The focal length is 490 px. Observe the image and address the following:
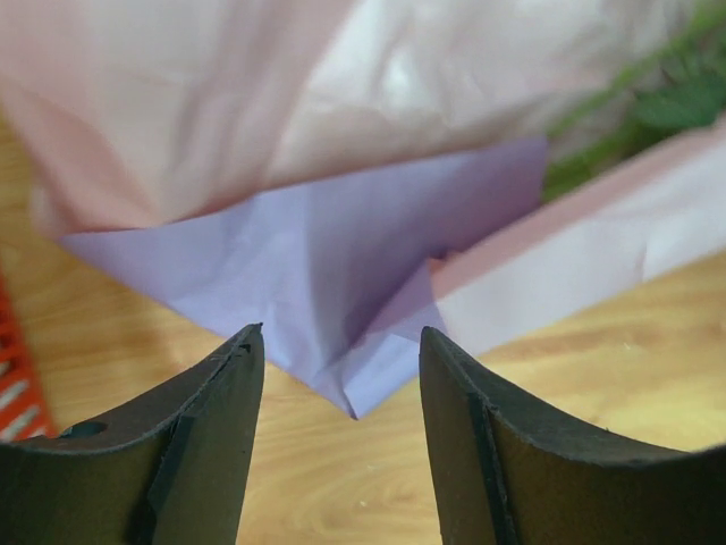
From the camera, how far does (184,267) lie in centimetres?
29.5

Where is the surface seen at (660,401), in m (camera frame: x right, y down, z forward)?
(0.208, 0.090, 0.348)

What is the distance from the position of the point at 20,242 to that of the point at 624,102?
1.264ft

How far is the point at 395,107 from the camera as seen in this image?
30.3 centimetres

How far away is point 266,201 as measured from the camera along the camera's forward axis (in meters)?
0.30

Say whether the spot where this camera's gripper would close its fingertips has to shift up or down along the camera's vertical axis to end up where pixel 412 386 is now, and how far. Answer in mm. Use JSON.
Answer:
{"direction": "down", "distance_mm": 58}

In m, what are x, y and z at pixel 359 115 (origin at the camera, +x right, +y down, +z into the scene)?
(-0.003, -0.096, 0.302)

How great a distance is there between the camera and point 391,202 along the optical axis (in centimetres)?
29.8

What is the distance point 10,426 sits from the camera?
0.856 ft

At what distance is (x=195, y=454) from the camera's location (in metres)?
0.08

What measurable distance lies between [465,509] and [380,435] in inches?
9.81

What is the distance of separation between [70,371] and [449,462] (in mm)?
291

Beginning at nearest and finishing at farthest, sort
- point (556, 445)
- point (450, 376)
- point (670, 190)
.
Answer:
point (556, 445) < point (450, 376) < point (670, 190)

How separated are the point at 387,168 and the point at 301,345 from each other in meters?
0.12

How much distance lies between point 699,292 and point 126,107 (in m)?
0.39

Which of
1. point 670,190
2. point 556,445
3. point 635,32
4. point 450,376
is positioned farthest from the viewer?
point 635,32

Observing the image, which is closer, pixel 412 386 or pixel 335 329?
pixel 335 329

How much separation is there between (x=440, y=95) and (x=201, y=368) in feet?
0.82

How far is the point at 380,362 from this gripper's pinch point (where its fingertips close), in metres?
0.15

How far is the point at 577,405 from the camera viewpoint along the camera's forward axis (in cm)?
34.3

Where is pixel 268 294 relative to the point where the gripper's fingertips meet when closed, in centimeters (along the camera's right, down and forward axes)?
(-5.2, -0.5, 15.7)

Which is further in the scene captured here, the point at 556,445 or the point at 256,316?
the point at 256,316

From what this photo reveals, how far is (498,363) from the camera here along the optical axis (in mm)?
333

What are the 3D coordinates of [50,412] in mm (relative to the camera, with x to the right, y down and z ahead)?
(-204, 91, 308)

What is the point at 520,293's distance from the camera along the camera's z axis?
24.4cm

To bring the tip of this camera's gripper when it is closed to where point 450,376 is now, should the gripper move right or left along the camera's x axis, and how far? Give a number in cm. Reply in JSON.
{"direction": "right", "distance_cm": 2.6}

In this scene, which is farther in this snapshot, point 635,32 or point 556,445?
point 635,32
